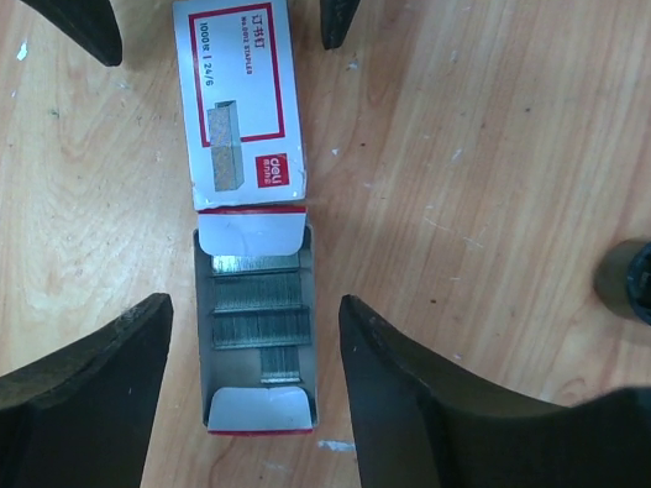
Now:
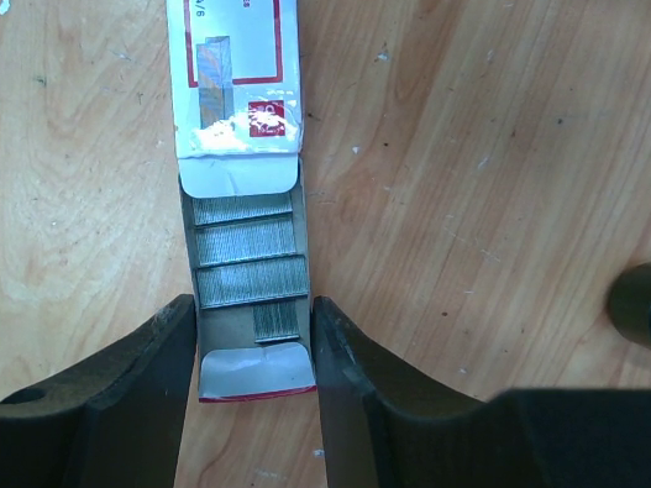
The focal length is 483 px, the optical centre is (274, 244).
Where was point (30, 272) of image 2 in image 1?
[50, 283]
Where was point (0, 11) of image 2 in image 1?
[19, 57]
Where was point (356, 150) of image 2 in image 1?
[335, 152]
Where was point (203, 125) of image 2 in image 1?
moved
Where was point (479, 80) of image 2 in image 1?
[446, 79]
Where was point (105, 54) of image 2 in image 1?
[108, 86]
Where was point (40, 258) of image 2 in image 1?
[58, 270]
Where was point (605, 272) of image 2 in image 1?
[590, 251]
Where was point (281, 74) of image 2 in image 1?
moved
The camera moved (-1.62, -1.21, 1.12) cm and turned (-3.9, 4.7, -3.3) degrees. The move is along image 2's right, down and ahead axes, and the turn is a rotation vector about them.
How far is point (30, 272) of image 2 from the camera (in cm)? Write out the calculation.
In image 1: (50, 283)
Lens distortion: small
With the camera's turn undone = (50, 283) rotated by (3.9, -4.7, 3.3) degrees = (-1, 236)
Disparity in y = 236 - 272 = -36 px
Pixels from centre = 236 - 244 = -8 px
Depth = (focal length * move down - pixels from centre * move ahead) / disparity = (483 * (-1.21) - (-8) * 1.12) / (-36) = (-584.43 - (-8.96)) / (-36) = -575.47 / (-36) = 16.0 cm
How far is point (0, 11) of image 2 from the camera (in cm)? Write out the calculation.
In image 1: (19, 57)
Lens distortion: small
With the camera's turn undone = (19, 57) rotated by (3.9, -4.7, 3.3) degrees = (-30, -9)
Disparity in x = -30 - 0 = -30 px
Pixels from centre = -30 - 274 = -304 px
Depth = (focal length * move right - pixels from centre * move ahead) / disparity = (483 * (-1.62) - (-304) * 1.12) / (-30) = (-782.46 - (-340.48)) / (-30) = -441.98 / (-30) = 14.7 cm
